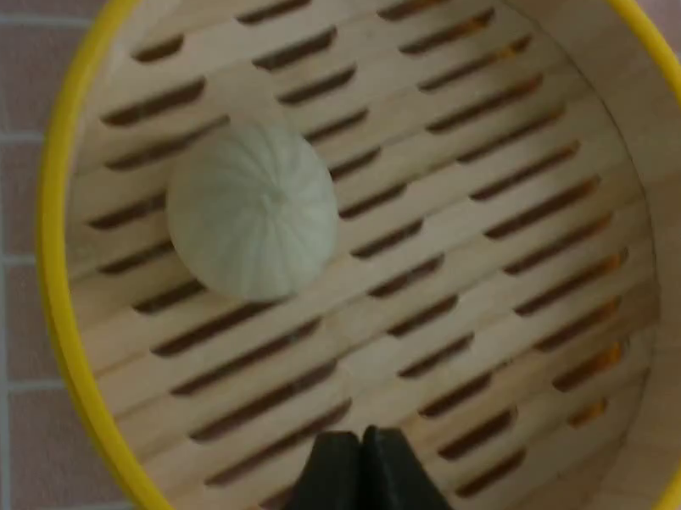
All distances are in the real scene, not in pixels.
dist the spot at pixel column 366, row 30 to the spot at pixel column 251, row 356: 12.0 centimeters
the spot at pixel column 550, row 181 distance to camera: 27.9 centimeters
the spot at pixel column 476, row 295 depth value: 26.5 centimeters
